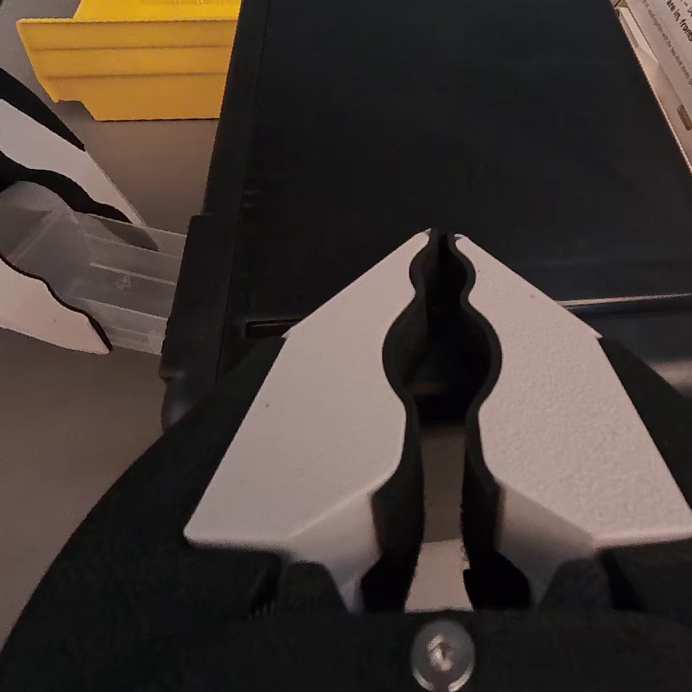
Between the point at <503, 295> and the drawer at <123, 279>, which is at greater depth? the drawer at <123, 279>
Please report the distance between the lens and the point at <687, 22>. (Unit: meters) 0.263 metres
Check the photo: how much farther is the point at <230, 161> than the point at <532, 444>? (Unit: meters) 0.103 metres
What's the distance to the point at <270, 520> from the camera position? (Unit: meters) 0.072 metres
